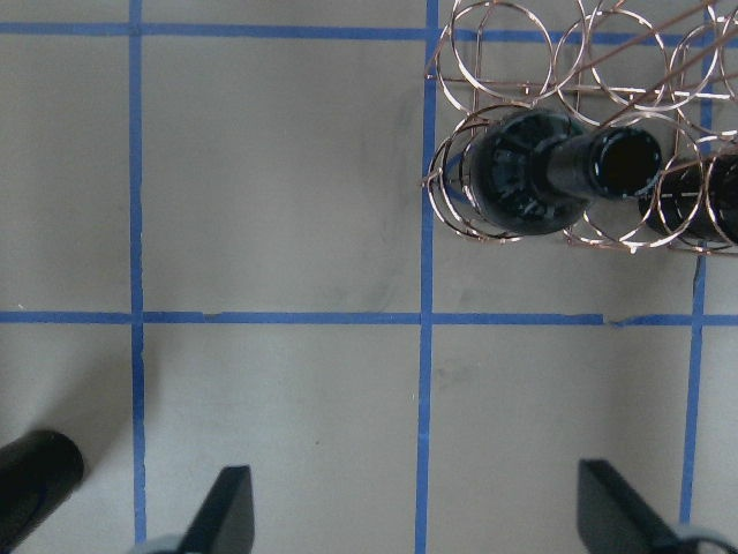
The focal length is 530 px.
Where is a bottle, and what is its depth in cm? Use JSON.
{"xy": [539, 170], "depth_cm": 25.1}
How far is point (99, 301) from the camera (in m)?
0.447
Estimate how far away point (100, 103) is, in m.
0.435
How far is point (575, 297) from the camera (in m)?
0.459
